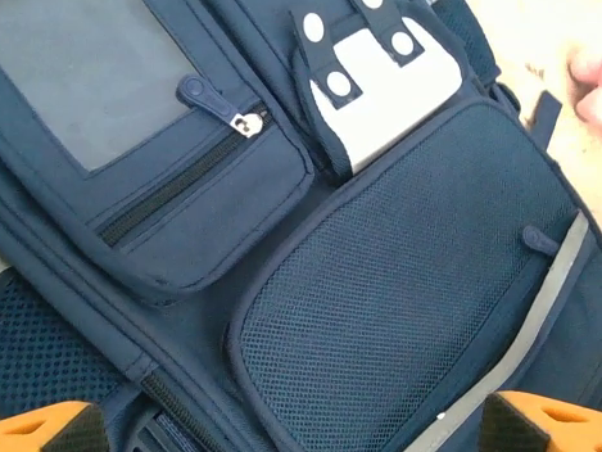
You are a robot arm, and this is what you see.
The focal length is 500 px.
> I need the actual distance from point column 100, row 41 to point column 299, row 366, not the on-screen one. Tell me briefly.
Roughly 169 mm.
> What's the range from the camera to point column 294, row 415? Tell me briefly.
It's roughly 197 mm from the lens.
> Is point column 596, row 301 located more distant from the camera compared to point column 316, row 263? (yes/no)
yes
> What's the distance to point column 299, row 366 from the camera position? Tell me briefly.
That's 207 mm.
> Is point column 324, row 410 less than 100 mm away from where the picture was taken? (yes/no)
no
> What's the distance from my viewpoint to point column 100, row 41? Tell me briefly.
Depth: 226 mm.
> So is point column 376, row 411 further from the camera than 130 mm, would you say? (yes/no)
yes
